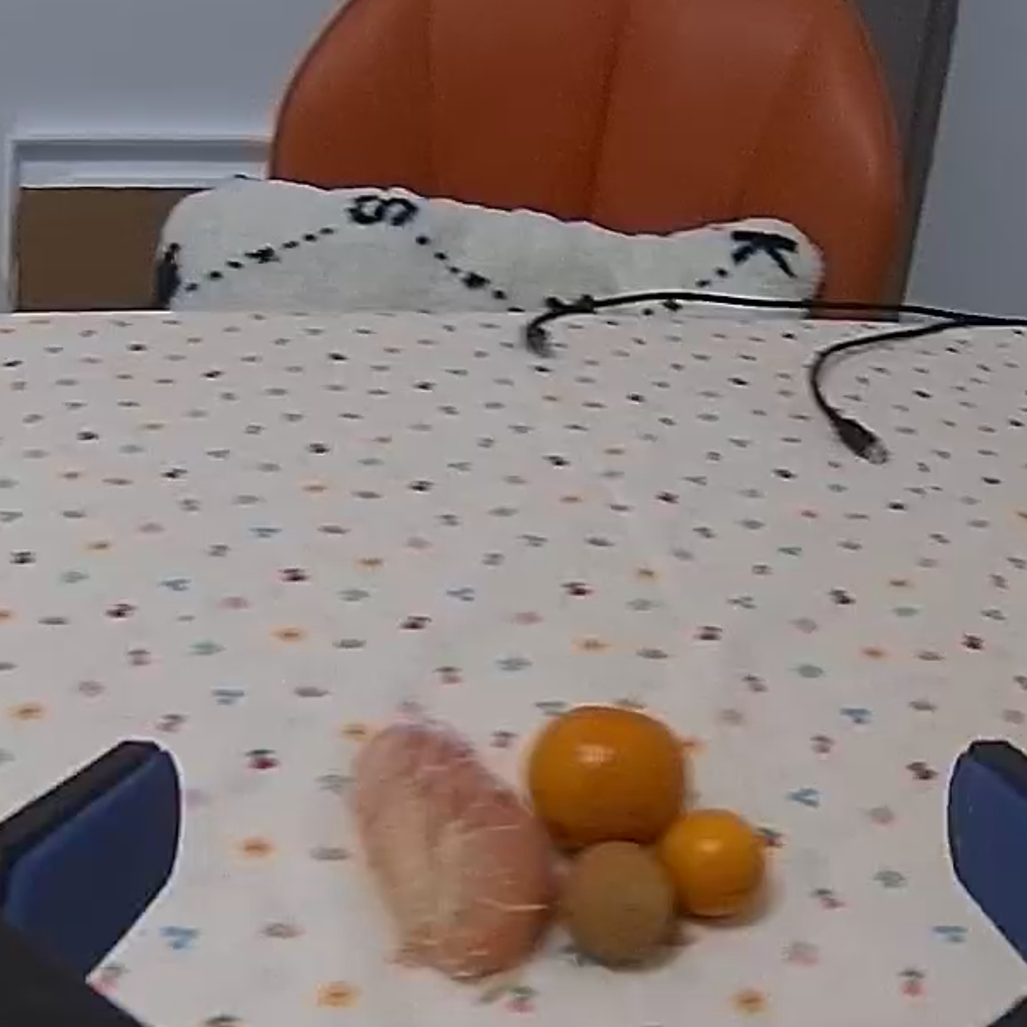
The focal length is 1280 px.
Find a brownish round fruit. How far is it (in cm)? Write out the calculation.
Location: (615, 904)
Edges: (560, 906), (675, 906)
Apparent size = 675 - 560 = 115 px
Actual size ~ 2.4 cm
Distance from the camera = focal length * actual size / apparent size = 1280 * 2.4 / 115 = 26.7 cm
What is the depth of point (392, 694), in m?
0.341
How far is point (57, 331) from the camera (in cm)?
53.6
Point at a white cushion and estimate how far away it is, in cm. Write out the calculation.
Location: (492, 245)
Edges: (158, 247), (817, 247)
Apparent size = 817 - 158 = 659 px
Actual size ~ 47.0 cm
Distance from the camera = focal length * actual size / apparent size = 1280 * 47.0 / 659 = 91.3 cm
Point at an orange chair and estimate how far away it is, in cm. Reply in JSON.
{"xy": [603, 100], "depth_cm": 97.4}
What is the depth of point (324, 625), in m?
0.367
